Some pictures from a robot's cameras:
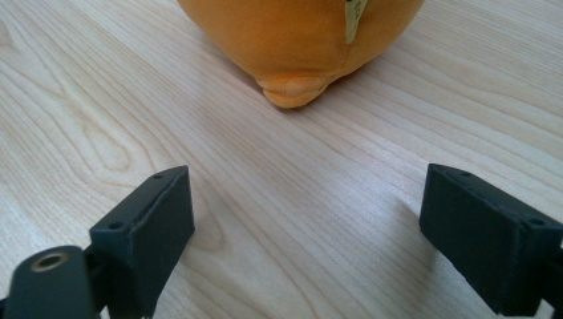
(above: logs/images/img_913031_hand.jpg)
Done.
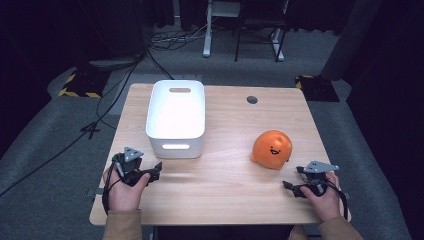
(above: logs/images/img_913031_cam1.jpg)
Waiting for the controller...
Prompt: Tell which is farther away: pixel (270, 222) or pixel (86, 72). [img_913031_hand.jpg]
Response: pixel (86, 72)

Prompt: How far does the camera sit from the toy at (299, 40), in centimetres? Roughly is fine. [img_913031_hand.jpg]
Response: 9

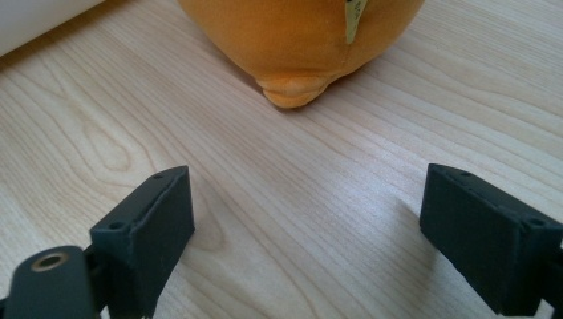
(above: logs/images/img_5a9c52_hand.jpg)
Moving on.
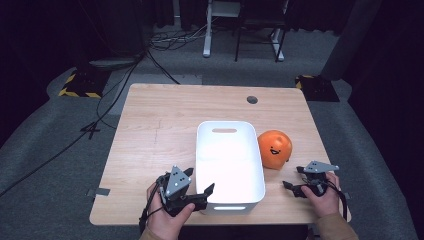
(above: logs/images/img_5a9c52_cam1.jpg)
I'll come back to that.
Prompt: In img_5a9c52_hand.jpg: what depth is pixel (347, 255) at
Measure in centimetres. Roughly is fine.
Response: 10

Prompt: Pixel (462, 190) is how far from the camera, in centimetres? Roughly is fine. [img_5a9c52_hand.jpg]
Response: 7

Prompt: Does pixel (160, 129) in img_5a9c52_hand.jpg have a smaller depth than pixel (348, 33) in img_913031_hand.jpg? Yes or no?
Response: no

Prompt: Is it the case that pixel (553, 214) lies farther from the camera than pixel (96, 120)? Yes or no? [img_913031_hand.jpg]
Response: no

